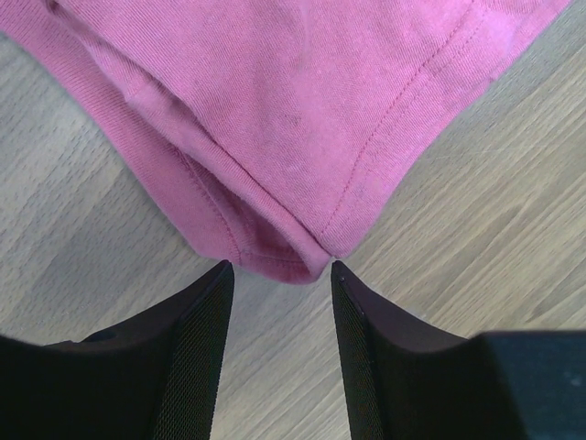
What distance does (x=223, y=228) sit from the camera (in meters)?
0.152

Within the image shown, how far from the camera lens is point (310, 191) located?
5.39 inches

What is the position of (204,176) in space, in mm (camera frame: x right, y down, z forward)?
(-36, -19, 142)

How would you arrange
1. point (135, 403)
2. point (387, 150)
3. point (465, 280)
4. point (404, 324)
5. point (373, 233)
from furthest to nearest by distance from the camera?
point (465, 280)
point (373, 233)
point (387, 150)
point (404, 324)
point (135, 403)

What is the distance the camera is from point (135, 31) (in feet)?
0.361

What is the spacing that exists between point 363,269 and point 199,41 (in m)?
0.122

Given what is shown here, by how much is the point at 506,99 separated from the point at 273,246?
12.1 centimetres

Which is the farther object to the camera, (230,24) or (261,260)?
(261,260)

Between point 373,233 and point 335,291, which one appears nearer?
point 335,291

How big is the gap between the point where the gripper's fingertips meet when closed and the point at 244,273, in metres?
0.028

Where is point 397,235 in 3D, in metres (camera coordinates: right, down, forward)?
(0.050, 0.005, 0.175)

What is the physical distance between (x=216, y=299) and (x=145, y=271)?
0.060m

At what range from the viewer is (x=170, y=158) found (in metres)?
0.139

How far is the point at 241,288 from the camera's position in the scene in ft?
0.564

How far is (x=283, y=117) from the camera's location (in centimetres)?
12.8

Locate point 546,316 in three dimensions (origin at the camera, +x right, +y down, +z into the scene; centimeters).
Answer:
(15.3, 5.6, 21.6)

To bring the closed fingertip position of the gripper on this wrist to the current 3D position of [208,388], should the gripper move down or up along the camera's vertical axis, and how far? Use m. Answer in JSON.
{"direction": "down", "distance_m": 0.033}

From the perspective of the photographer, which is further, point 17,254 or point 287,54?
point 17,254

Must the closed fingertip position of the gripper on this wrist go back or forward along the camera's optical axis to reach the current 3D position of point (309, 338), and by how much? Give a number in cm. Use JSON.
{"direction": "forward", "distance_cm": 4.2}

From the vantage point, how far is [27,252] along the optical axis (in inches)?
5.80

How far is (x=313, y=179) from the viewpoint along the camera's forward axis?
0.136m

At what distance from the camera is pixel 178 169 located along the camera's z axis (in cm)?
14.1

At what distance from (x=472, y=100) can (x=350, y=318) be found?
10.1 centimetres

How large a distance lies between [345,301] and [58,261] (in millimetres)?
124

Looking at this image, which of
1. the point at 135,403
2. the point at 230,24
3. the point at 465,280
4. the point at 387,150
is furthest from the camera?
the point at 465,280

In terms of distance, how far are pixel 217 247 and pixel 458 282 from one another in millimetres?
130

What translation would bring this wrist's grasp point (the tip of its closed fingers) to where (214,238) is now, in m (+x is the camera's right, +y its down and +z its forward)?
(-0.029, -0.010, 0.004)
